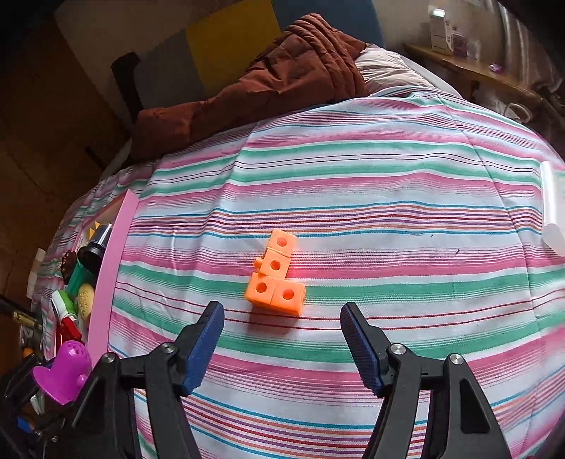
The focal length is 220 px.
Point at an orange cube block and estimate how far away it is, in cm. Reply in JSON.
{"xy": [281, 241], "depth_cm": 16.9}
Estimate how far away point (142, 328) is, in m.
0.18
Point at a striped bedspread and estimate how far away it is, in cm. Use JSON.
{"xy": [409, 195], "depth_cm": 17.4}
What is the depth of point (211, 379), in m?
0.14
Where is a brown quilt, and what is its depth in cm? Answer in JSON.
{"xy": [309, 67], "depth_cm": 27.9}
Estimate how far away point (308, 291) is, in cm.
16.0
